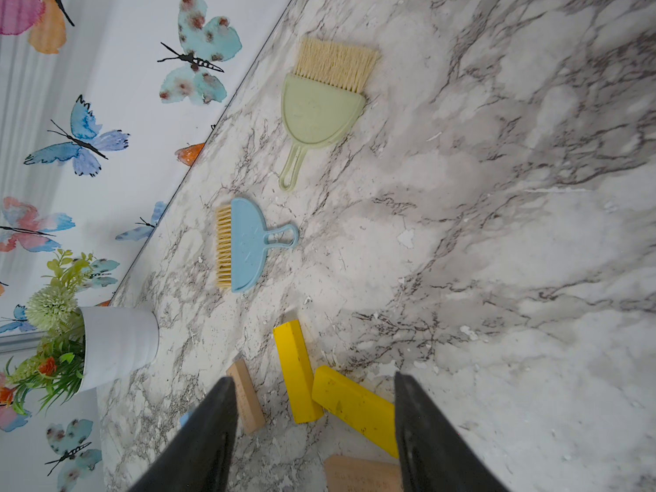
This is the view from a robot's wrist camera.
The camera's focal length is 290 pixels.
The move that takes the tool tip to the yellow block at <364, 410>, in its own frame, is 0.048 metres right, 0.156 metres down and 0.098 metres forward.
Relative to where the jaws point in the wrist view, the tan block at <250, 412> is 0.250 metres down.
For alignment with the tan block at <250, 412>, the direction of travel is left.
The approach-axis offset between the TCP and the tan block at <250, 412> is 0.157 metres.
